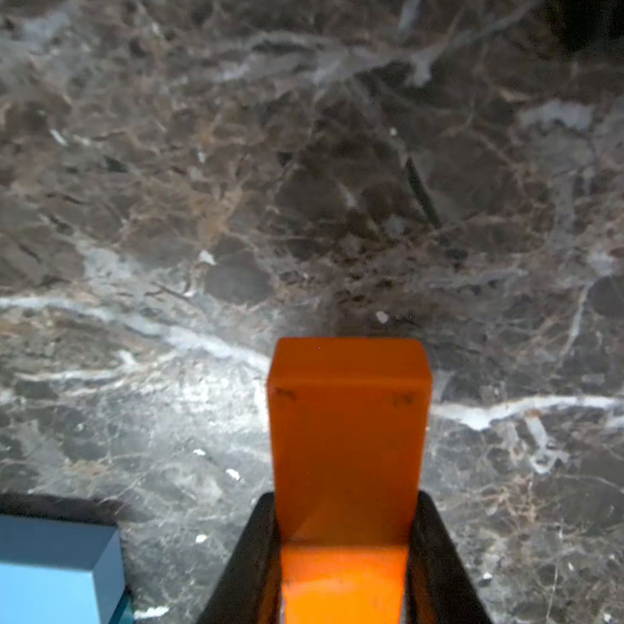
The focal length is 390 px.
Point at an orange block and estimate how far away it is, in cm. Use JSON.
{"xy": [350, 389], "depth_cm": 6.7}
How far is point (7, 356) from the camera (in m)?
0.106
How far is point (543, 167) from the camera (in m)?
0.087
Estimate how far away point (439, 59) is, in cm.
8.0
